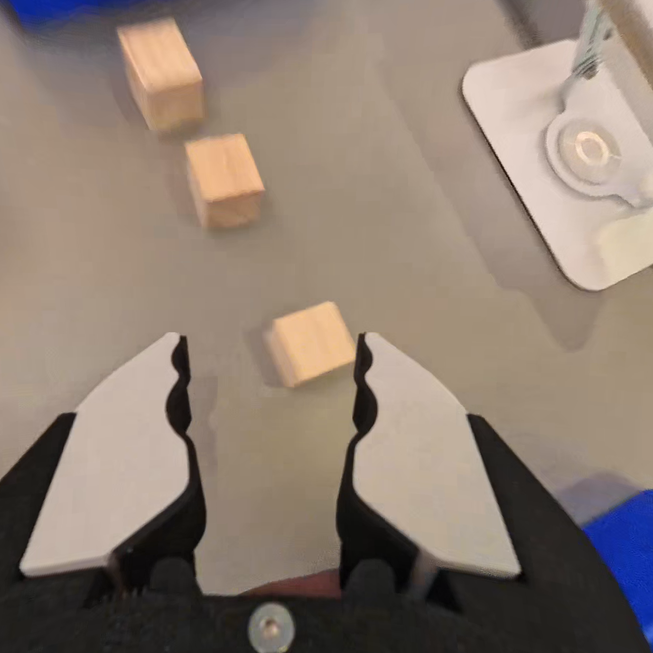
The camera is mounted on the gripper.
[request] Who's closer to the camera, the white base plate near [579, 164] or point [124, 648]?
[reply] point [124, 648]
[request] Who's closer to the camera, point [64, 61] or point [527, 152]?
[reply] point [64, 61]
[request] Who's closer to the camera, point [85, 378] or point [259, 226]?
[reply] point [85, 378]
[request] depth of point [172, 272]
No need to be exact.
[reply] approx. 25 centimeters
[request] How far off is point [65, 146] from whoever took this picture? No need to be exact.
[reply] approx. 25 centimeters
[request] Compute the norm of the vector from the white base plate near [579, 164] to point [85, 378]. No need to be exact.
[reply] approx. 44 centimeters
